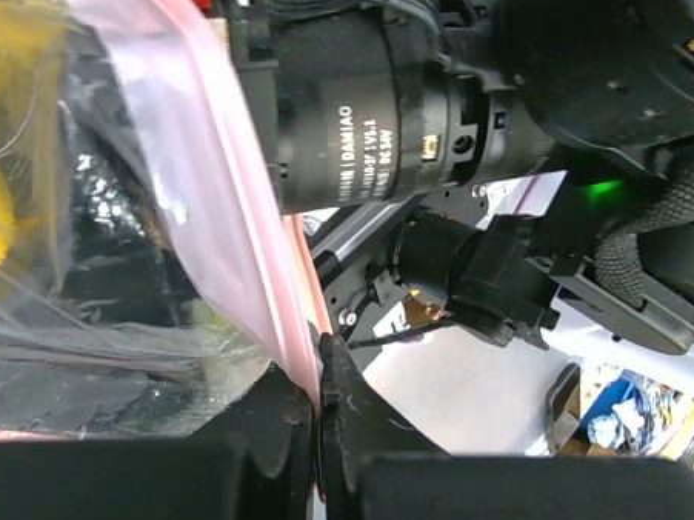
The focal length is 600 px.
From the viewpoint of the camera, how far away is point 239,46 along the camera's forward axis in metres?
0.119

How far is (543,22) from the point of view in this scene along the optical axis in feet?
0.415

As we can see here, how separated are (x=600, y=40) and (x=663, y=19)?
0.018 metres

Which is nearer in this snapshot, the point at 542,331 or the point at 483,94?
the point at 483,94

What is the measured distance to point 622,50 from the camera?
110 millimetres

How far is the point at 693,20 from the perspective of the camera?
92 millimetres

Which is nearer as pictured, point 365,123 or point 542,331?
point 365,123

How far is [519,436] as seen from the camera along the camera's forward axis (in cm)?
78.7

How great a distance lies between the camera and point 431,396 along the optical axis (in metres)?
0.605

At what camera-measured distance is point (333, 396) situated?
104 millimetres

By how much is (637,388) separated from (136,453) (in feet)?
11.697

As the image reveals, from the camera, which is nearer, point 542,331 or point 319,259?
point 542,331

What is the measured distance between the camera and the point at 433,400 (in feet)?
2.001

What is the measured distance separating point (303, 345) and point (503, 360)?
61.7cm

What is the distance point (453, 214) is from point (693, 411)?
3.622 m

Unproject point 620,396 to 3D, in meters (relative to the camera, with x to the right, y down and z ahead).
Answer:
(1.453, 0.724, 3.205)

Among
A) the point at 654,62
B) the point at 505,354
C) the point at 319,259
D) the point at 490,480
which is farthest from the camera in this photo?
the point at 505,354

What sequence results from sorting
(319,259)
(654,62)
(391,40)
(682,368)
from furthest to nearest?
1. (319,259)
2. (682,368)
3. (391,40)
4. (654,62)

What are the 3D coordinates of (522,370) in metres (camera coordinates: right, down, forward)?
(0.212, 0.134, 0.732)

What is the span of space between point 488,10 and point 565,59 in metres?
0.037

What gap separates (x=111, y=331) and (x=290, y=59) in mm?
79

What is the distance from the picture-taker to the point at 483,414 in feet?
2.295

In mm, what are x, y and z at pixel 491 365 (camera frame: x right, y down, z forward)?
(161, 118, 674)
